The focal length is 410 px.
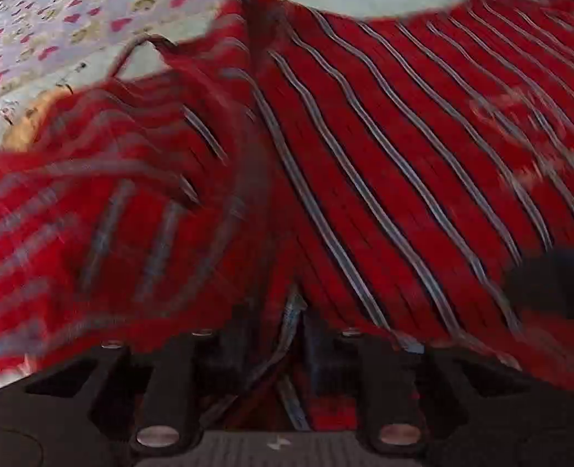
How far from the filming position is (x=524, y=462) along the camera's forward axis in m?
0.05

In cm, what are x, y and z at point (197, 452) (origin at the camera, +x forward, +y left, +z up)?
(5.9, 1.4, -3.5)

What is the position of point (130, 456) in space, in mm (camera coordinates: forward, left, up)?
(58, 26, -37)

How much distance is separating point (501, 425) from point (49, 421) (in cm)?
8.0

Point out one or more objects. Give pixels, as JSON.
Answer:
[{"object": "red garment", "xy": [394, 147]}]

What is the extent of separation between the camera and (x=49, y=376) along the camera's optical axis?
75 millimetres

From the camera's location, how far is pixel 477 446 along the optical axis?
0.185 ft

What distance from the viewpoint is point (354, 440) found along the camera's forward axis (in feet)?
0.20

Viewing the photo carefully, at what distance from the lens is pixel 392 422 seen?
6.5cm

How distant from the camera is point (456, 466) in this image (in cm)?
5.3

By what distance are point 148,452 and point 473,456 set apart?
0.05m

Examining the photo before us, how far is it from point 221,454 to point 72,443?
2.5 cm

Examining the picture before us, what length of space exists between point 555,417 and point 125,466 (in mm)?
75

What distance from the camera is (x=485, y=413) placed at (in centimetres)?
6.3

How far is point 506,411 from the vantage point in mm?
62
